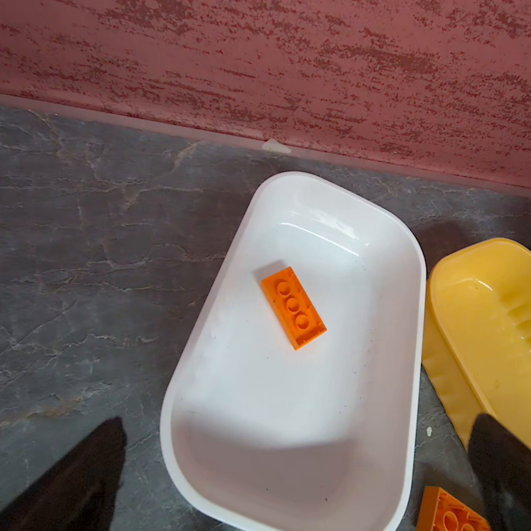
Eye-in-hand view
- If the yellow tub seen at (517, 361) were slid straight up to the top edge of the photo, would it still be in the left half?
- No
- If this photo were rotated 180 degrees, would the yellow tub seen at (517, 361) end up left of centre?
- Yes
